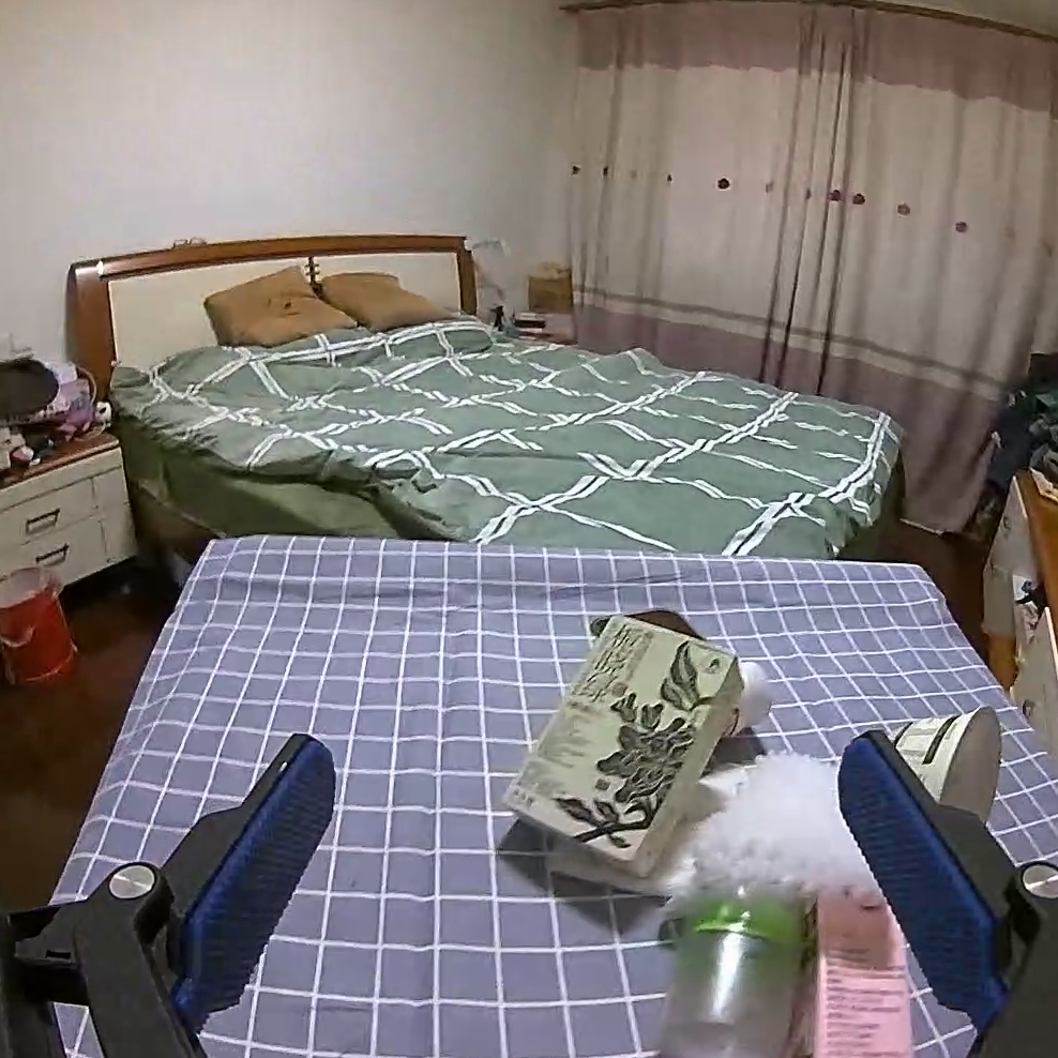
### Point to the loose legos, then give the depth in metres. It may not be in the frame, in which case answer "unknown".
unknown

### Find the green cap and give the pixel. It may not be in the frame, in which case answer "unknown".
(747, 926)

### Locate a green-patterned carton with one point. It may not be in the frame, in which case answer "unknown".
(629, 757)

